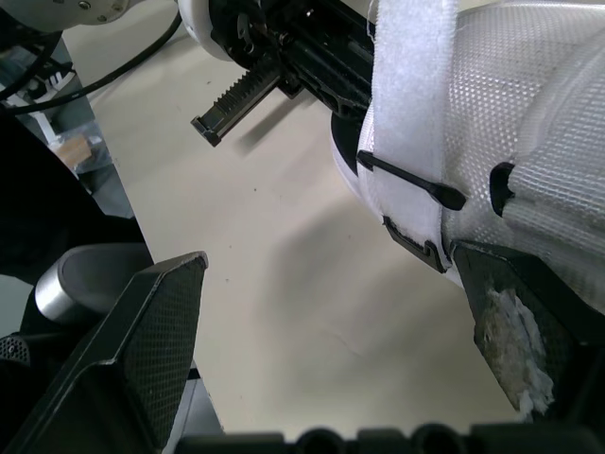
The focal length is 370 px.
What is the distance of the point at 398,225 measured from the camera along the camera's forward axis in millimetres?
119

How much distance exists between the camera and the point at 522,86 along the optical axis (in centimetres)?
8.6

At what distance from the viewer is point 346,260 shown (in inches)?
5.75

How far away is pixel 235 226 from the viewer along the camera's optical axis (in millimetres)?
172

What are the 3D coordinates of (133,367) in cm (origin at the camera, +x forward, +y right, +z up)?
(6.2, -2.9, -2.3)

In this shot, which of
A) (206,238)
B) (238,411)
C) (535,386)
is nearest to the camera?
(535,386)

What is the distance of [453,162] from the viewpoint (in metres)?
0.09

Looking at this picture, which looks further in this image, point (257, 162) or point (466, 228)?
point (257, 162)

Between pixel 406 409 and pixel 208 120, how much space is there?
14.0 centimetres

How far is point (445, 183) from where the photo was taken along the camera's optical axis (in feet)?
0.31

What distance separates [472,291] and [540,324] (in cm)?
2.1

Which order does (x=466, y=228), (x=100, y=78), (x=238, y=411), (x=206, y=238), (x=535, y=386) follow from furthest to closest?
1. (x=100, y=78)
2. (x=206, y=238)
3. (x=238, y=411)
4. (x=466, y=228)
5. (x=535, y=386)

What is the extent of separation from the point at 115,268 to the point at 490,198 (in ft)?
1.20

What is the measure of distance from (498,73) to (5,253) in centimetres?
83.1

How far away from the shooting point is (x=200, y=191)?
0.19 meters

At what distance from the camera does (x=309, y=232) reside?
0.16 meters

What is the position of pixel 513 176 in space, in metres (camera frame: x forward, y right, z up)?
(0.082, 0.047, 0.012)

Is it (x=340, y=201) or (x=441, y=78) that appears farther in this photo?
(x=340, y=201)

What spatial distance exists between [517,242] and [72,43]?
0.37 metres

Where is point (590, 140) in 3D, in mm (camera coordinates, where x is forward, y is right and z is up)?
(69, 54, 17)

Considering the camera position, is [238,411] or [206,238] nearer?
[238,411]

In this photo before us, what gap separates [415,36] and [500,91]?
2.8 centimetres

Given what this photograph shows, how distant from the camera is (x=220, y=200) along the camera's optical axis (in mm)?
182
